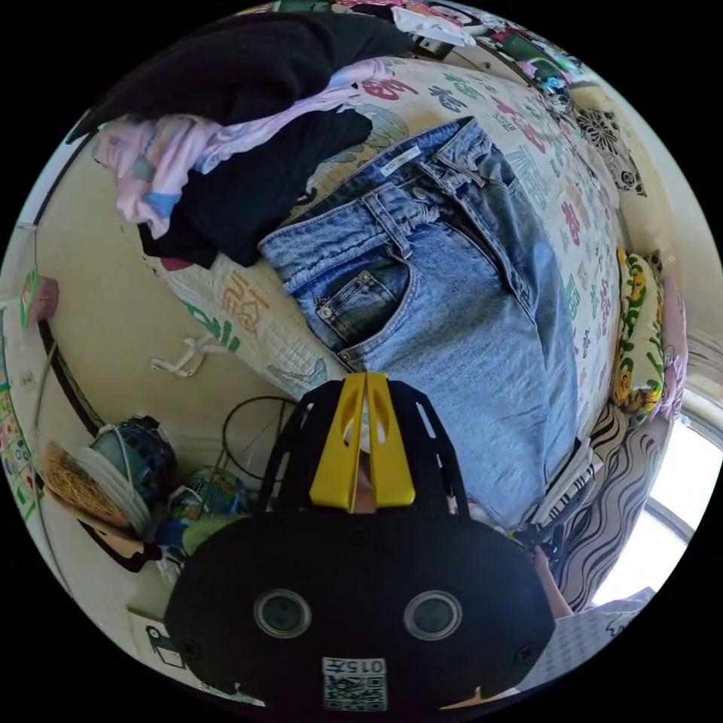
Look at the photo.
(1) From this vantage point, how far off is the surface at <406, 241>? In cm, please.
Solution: It's 18.5cm away.
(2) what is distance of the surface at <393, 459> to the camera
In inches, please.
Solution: The camera is 2.9in from the surface at <393, 459>.
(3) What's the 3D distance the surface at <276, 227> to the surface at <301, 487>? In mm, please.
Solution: 197mm
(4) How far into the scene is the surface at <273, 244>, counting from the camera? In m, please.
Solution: The depth is 0.148m.
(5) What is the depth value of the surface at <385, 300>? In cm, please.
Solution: 19.3cm from the camera.
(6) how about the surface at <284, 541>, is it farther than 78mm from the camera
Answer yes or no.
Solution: no
